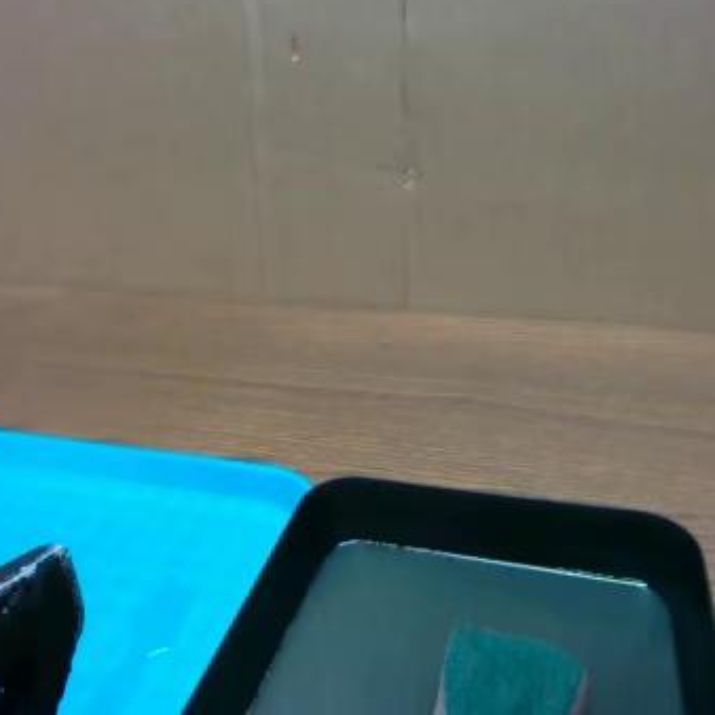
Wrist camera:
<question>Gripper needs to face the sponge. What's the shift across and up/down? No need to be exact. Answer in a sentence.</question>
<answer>For a straight-on approach to the sponge, shift the end effector 39mm right and 152mm down.</answer>
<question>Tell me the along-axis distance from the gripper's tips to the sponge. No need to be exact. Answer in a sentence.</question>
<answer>Along the gripper's pointing direction, the sponge lies ahead of the fingertips by 107mm.</answer>
